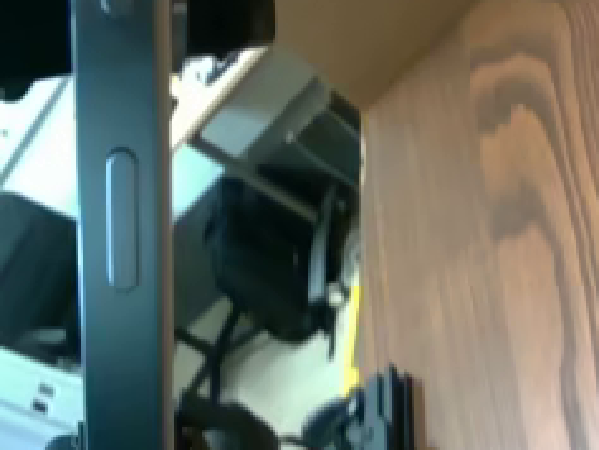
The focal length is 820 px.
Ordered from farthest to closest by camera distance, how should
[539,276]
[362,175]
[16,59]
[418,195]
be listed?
1. [362,175]
2. [418,195]
3. [539,276]
4. [16,59]

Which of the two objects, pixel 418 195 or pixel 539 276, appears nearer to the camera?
pixel 539 276

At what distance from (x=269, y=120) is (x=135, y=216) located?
2.66m

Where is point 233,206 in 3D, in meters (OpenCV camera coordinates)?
(-0.220, -0.064, 2.663)

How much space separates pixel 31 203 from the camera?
3109 millimetres

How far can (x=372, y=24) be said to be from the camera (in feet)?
2.73

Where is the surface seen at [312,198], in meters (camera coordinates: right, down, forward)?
(0.029, -0.088, 2.676)

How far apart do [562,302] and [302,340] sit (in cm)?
216.3

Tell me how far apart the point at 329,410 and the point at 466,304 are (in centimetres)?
12.0

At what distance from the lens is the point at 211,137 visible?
2.69m

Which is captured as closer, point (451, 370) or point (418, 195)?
point (451, 370)

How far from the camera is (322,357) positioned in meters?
2.53

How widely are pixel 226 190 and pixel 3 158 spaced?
1.05 m

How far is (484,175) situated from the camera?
2.138 feet

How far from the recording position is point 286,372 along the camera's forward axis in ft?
8.73

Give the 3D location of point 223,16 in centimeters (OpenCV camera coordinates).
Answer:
(-1.3, -3.6, 13.8)

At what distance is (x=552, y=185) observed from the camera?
577 mm

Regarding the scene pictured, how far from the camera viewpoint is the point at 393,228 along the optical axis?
726 mm

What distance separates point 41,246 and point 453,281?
2560mm

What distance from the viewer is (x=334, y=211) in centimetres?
263.2

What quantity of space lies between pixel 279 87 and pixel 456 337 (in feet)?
7.05

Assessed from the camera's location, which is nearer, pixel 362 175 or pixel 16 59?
pixel 16 59

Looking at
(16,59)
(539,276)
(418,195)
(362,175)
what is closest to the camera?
(16,59)
